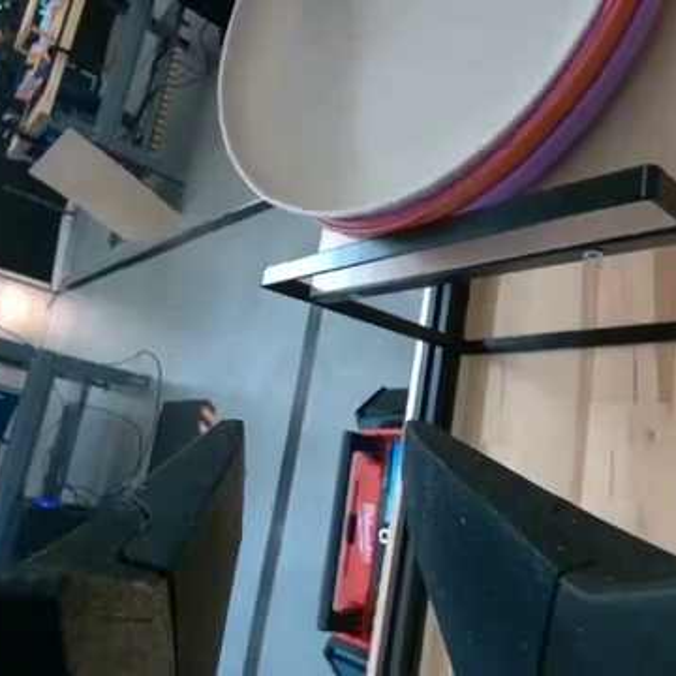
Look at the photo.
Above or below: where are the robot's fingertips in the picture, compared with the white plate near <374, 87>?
below
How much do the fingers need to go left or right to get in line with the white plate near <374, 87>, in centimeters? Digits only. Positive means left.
-3.8
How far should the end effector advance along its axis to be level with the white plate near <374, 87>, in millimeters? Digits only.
229
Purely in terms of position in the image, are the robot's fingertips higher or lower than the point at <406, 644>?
higher
